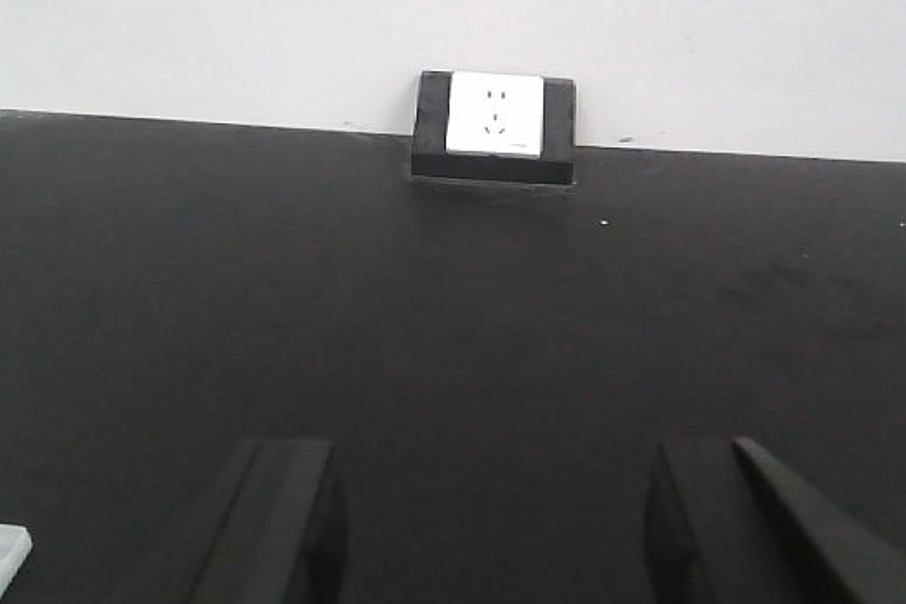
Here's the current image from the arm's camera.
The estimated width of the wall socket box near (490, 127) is 0.143m.
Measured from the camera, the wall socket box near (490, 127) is 0.775m away.
